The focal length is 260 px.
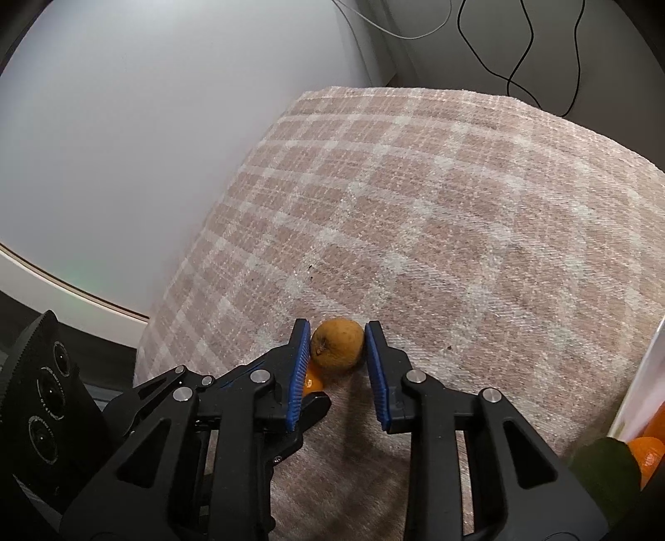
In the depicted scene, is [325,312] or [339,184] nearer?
[325,312]

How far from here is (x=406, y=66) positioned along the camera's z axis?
40.1 centimetres

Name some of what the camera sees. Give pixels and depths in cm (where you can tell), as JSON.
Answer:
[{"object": "duller brownish-orange fruit", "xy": [338, 348], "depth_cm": 11.3}, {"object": "white plate", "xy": [640, 374]}, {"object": "green leaf", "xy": [602, 462]}, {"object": "orange fruit", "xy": [312, 383], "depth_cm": 11.5}]

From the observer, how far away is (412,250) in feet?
0.444

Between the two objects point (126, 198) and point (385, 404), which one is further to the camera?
point (126, 198)

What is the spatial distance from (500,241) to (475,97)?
5.44 inches

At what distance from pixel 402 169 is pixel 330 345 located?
0.395ft

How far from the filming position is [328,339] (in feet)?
0.378

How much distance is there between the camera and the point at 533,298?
0.096 meters

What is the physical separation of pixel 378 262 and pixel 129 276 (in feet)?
0.857

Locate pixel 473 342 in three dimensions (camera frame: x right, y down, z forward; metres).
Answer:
(0.065, 0.037, 0.103)

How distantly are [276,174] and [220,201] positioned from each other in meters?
0.073

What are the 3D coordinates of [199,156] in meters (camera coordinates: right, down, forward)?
(-0.149, -0.117, 0.237)

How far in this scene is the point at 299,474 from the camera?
0.348ft

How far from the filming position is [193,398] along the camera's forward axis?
0.209ft

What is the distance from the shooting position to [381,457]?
0.316 feet

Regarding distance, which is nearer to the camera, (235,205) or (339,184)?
(339,184)

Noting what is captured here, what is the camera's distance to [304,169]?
20.2 centimetres
